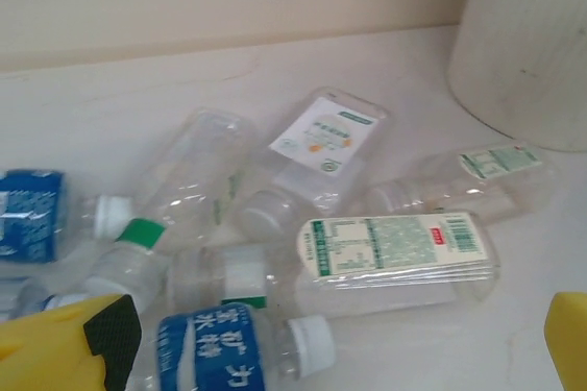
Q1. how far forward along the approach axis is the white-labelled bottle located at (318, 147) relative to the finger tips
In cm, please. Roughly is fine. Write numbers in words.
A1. Twenty-three centimetres

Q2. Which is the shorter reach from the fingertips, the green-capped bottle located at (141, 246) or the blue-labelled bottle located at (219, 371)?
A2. The blue-labelled bottle

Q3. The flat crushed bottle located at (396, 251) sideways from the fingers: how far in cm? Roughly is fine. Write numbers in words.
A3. Right four centimetres

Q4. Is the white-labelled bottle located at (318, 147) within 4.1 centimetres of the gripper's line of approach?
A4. No

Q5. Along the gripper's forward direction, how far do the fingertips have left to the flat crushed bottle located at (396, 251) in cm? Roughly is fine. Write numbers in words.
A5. Thirteen centimetres

